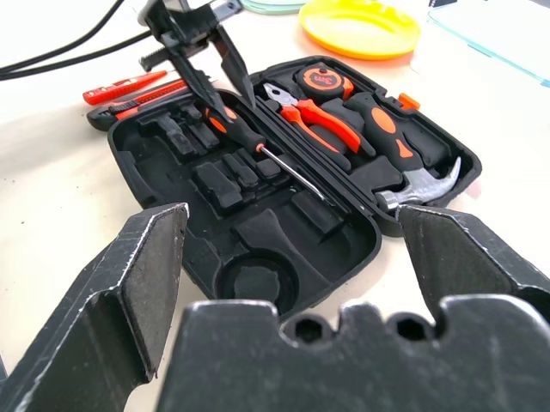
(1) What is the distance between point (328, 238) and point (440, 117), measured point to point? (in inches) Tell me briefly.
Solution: Roughly 10.2 inches.
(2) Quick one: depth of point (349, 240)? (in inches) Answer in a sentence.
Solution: The camera is 10.8 inches from point (349, 240).
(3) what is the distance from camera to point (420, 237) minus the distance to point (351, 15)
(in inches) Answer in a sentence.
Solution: Depth difference is -18.5 inches.
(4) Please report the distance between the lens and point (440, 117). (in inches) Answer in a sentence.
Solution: It's roughly 16.5 inches from the lens.
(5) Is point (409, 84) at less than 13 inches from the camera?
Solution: No
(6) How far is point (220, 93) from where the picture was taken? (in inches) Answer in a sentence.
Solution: Its depth is about 14.1 inches.
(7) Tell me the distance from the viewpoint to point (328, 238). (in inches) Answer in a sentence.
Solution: I'd say 10.8 inches.
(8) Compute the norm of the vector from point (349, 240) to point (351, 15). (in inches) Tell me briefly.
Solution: Looks like 17.9 inches.
